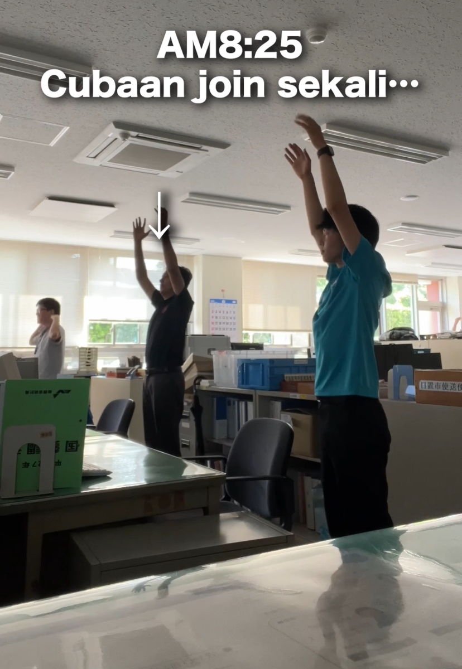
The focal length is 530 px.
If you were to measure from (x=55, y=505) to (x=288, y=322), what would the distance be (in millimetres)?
7927

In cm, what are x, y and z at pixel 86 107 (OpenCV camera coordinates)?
(-91, -144, 338)

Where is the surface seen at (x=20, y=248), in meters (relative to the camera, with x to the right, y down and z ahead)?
(-2.81, -1.15, 7.14)

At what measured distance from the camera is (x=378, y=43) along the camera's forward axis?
2799 millimetres

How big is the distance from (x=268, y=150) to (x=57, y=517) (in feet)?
11.5

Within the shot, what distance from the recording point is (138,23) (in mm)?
2621

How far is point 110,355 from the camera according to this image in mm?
7781

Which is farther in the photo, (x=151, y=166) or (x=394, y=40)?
(x=151, y=166)

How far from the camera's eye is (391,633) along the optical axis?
1.71ft

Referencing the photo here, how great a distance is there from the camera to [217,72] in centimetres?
309

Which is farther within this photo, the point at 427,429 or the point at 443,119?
the point at 443,119

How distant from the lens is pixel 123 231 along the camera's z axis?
21.9 ft

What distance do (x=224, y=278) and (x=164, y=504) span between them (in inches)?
278

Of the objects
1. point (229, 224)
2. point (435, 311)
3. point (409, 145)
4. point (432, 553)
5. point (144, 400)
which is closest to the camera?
point (432, 553)

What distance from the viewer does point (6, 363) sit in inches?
74.8

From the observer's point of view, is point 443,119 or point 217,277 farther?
point 217,277

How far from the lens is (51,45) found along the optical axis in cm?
277

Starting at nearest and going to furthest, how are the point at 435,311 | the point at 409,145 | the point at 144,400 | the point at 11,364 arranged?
the point at 11,364 < the point at 144,400 < the point at 409,145 < the point at 435,311

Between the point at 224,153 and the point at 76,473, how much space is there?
338 centimetres

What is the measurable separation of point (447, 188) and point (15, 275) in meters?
5.35

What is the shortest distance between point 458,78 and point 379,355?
1832mm

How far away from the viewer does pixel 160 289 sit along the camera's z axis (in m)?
3.21

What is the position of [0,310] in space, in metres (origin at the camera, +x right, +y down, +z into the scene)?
(-3.01, -0.31, 6.97)
